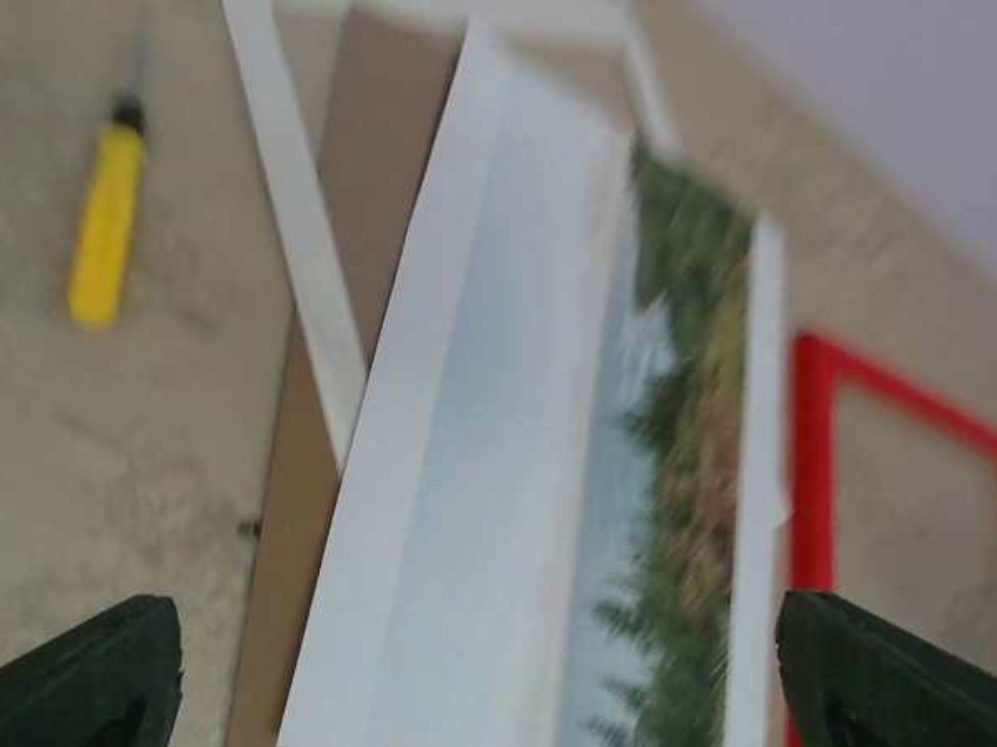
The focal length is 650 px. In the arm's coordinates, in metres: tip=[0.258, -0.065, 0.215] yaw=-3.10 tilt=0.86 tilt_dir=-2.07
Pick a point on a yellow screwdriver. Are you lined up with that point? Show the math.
Yellow screwdriver: at (94, 295)
Where the gripper would land if lowered vertically: (229, 596)
Offset right in the picture ≈ -0.063 m
Offset up in the picture ≈ 0.115 m
Picture right, in the arm's axes = (cos(yaw), sin(yaw)) = (cos(-3.10), sin(-3.10)) = (-0.999, -0.042)
Picture up, in the arm's axes = (-sin(yaw), cos(yaw)) = (0.042, -0.999)
Move = offset right × picture right + offset up × picture up = -0.063 × (-0.999, -0.042) + 0.115 × (0.042, -0.999) = (0.068, -0.112) m
Target = tip + move = (0.258, -0.065) + (0.068, -0.112) = (0.326, -0.177) m
Distance to move = √(0.068² + (-0.112)²) = 0.131 m
Lined up (within 0.02 m)? 0.131 ≥ 0.02, so no
